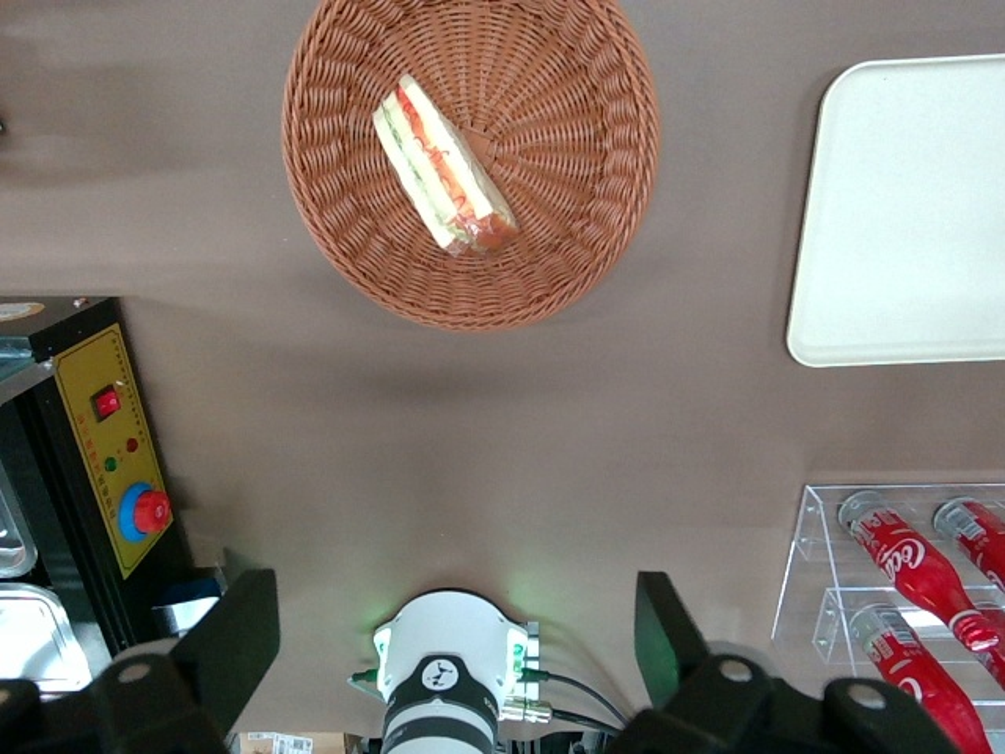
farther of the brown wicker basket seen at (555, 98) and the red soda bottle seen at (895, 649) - the red soda bottle
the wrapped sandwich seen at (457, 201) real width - 5.5 centimeters
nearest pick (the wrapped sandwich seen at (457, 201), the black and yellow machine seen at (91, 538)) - the wrapped sandwich
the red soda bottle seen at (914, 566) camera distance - 55.9 centimeters
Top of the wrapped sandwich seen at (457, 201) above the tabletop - 12.8 centimeters
